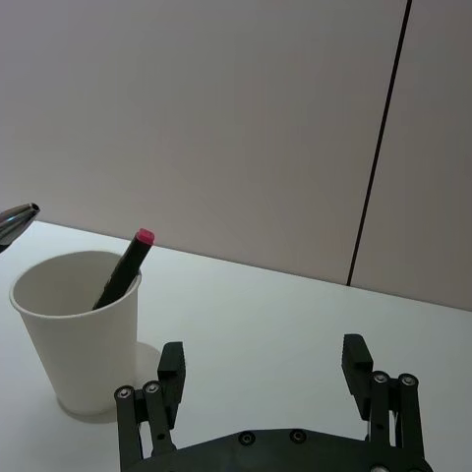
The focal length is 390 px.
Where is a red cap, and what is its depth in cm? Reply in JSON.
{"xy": [145, 237], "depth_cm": 28.2}
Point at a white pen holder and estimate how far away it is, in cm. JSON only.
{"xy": [75, 329], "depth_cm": 25.5}
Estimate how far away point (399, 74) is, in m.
0.37
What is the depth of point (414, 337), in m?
0.42
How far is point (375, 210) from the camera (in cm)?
44.5
